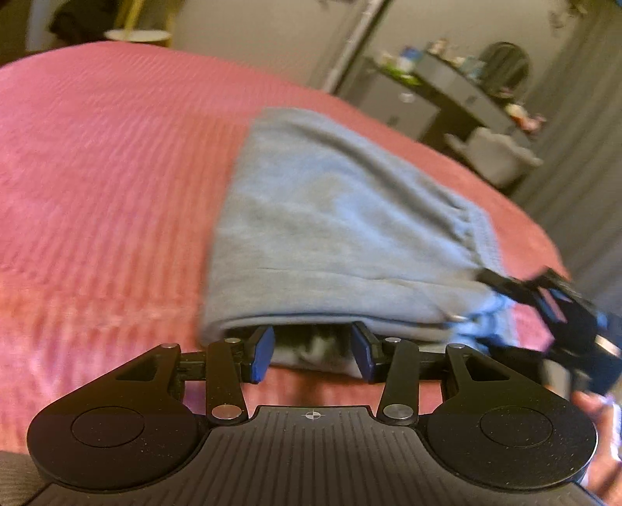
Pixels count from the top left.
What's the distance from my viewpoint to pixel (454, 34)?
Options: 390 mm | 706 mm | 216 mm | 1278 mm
1278 mm
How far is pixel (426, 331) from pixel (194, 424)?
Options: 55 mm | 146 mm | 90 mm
146 mm
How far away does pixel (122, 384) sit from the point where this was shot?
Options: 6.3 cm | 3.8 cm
6.3 cm
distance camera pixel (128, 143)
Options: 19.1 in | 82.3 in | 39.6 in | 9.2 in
9.2 in
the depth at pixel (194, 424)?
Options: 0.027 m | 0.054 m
0.054 m
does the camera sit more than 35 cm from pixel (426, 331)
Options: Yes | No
No
